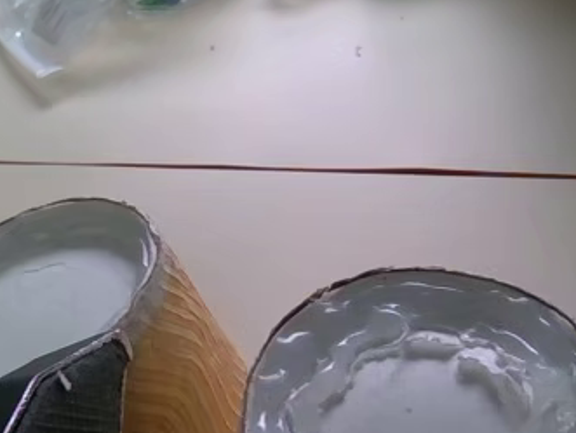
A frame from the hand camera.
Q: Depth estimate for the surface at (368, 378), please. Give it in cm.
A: About 9.2 centimetres.
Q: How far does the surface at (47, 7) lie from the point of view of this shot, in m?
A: It's 0.420 metres away.
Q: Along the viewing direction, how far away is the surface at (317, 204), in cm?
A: About 26.3 centimetres.
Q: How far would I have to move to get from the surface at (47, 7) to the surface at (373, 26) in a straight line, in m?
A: Best guess: 0.194 metres.
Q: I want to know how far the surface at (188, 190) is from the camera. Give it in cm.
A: Close to 28.6 centimetres.
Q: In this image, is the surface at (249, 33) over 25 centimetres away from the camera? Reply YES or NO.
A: YES
